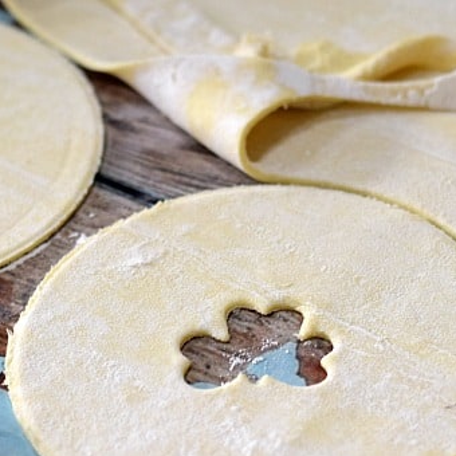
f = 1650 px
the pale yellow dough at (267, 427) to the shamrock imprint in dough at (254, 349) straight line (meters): 0.032
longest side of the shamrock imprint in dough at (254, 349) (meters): 0.038
